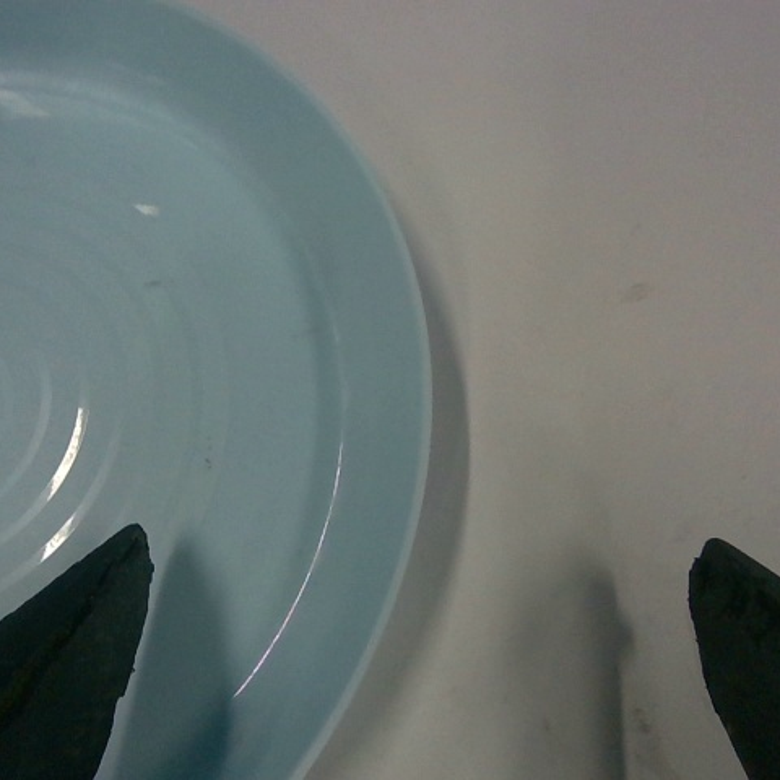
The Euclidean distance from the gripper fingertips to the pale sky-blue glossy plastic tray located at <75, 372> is 7.0 cm.
